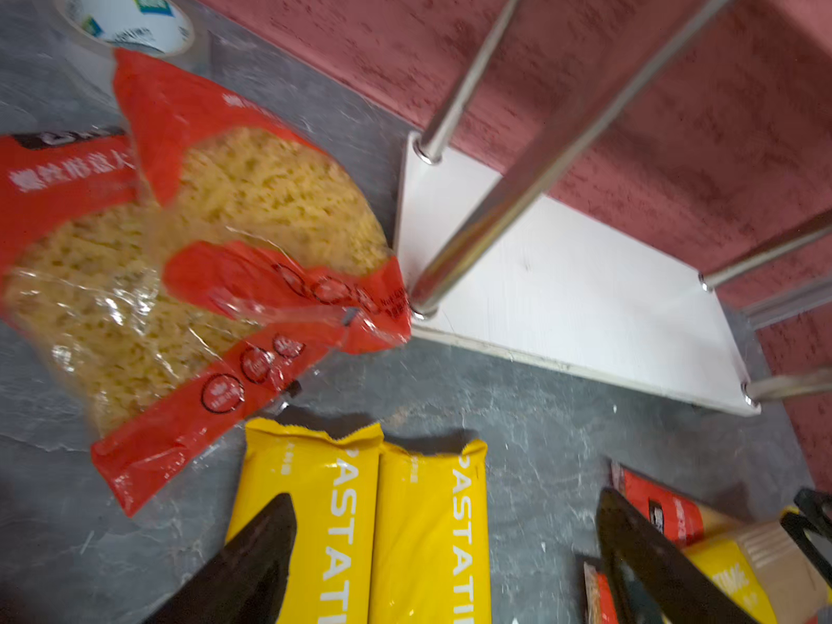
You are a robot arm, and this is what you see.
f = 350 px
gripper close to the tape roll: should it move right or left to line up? Left.
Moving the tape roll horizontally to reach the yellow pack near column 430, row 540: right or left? Right.
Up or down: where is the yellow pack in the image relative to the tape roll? Down.
